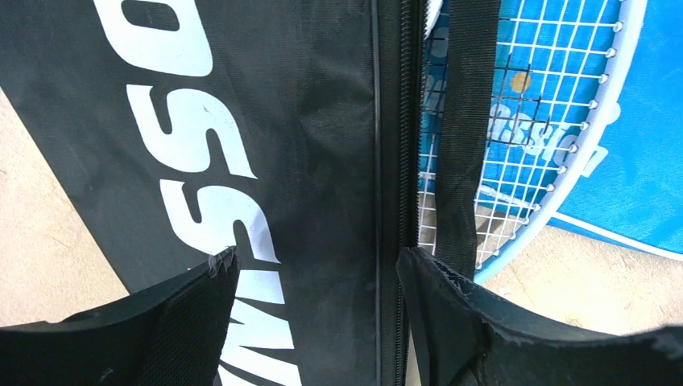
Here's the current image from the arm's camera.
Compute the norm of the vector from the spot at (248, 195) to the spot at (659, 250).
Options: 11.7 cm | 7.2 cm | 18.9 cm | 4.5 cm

18.9 cm

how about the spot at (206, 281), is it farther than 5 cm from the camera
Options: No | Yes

Yes

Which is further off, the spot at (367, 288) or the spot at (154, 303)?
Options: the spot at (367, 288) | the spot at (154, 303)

the spot at (367, 288)

